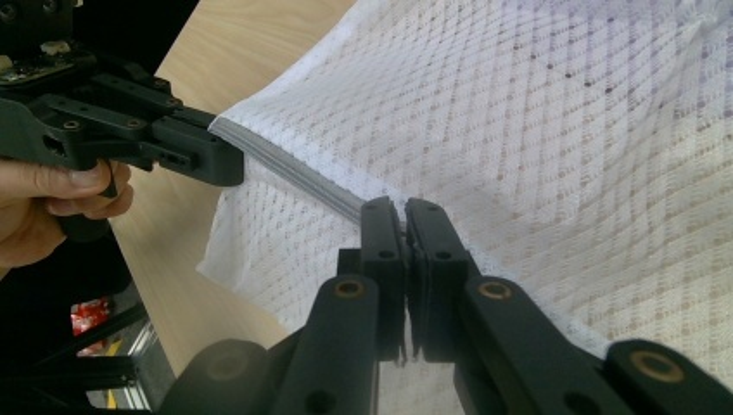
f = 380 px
- the spot at <438, 191> distance from viewpoint: 5.8 in
- the spot at <66, 395> distance from viewpoint: 45.3 in
- the zipper at <294, 177> distance from viewpoint: 5.2 in
- the spot at <192, 241> distance from viewpoint: 10.7 in
- the spot at <54, 291> distance from viewpoint: 46.4 in
- the weave at <562, 130> distance from viewpoint: 5.7 in
- closer to viewer the spot at <566, 196> vs the spot at <191, 94>: the spot at <566, 196>
